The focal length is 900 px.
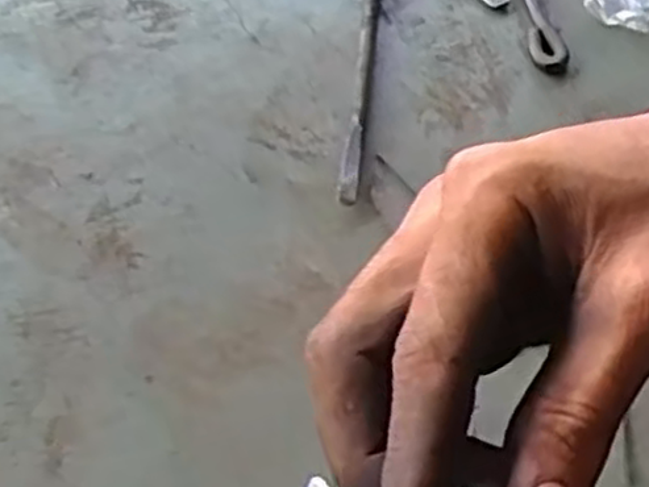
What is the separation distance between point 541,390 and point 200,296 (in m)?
0.36

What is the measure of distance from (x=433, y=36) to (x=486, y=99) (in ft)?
0.26

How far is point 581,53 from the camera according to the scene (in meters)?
0.66

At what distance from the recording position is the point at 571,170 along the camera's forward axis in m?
0.21

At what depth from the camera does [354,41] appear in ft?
2.19

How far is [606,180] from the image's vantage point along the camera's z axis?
8.15 inches

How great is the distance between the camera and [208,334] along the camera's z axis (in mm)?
531

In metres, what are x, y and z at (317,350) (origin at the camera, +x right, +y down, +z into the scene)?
(-0.001, 0.025, 0.217)

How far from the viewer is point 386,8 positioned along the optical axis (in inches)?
27.39

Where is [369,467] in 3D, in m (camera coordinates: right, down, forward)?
(0.011, 0.050, 0.207)

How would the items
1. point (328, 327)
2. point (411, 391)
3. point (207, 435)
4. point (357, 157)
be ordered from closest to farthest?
1. point (411, 391)
2. point (328, 327)
3. point (207, 435)
4. point (357, 157)

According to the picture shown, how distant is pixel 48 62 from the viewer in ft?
2.23

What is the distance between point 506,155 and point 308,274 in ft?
1.15

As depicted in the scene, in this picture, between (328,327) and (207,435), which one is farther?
(207,435)

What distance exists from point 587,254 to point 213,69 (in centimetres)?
50.3

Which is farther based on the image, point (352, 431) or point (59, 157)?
point (59, 157)

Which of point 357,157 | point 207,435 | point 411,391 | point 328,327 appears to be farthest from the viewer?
point 357,157

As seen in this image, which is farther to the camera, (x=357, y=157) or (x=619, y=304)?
(x=357, y=157)

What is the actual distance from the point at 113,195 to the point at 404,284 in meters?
0.41

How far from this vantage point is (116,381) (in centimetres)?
51.8

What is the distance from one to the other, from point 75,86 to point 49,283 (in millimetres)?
170

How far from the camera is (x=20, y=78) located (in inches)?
26.25

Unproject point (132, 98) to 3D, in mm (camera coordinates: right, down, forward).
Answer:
(-135, -104, 652)
